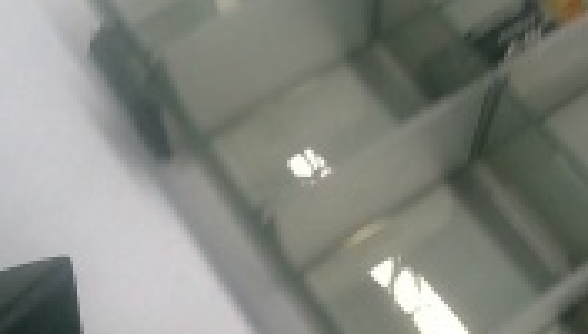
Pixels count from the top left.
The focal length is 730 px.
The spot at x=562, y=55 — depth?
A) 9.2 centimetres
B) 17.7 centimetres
B) 17.7 centimetres
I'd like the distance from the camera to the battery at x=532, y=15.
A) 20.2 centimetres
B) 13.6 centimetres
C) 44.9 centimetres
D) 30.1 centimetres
A) 20.2 centimetres
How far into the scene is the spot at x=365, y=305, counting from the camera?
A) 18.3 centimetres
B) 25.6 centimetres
A) 18.3 centimetres
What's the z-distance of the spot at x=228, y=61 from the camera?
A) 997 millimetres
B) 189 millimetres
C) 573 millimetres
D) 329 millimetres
B) 189 millimetres
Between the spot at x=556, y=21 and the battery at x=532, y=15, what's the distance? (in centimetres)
0.7 centimetres
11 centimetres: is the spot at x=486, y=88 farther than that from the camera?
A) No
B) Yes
B) Yes
